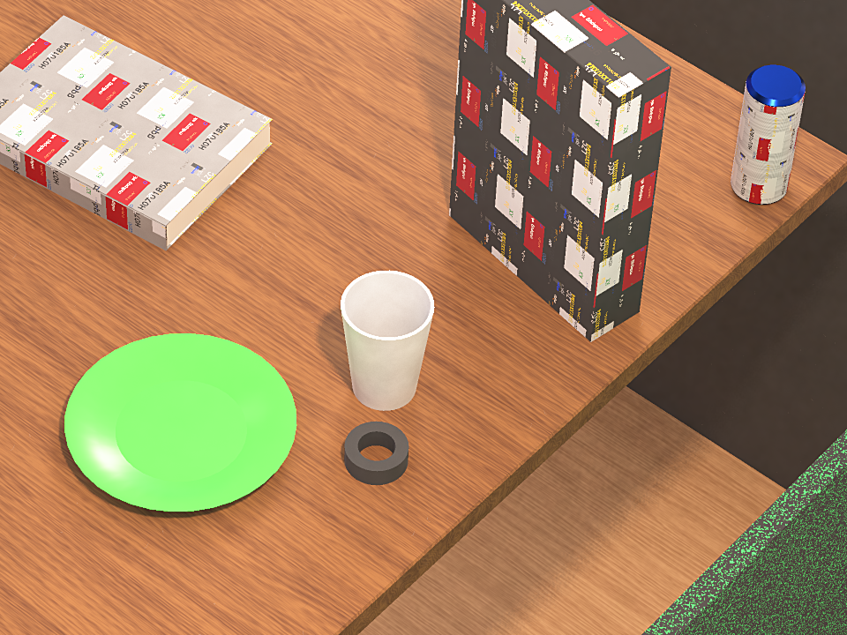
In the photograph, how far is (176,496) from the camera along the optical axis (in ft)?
8.397

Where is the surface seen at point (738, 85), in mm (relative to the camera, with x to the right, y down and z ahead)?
(340, -251, 3318)

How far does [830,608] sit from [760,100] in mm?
481

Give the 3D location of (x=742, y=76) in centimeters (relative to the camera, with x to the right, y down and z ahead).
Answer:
(34.3, -25.9, 330.6)

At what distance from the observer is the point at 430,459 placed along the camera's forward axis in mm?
2611

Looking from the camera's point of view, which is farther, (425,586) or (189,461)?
(425,586)

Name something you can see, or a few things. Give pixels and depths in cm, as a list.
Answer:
- plate (180, 422): 262.2 cm

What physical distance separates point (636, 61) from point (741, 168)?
0.323 m

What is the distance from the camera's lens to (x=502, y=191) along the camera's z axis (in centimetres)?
270.2

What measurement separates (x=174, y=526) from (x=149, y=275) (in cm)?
28.3

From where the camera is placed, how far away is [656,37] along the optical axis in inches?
132.44

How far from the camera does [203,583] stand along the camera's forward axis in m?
2.516

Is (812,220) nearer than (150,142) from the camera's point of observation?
No

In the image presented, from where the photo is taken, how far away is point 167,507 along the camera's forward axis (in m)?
2.545

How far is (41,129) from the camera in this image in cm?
281.1

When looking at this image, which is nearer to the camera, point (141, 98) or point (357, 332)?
point (357, 332)

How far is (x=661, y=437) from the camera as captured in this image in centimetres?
373.4

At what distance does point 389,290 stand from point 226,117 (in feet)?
0.997
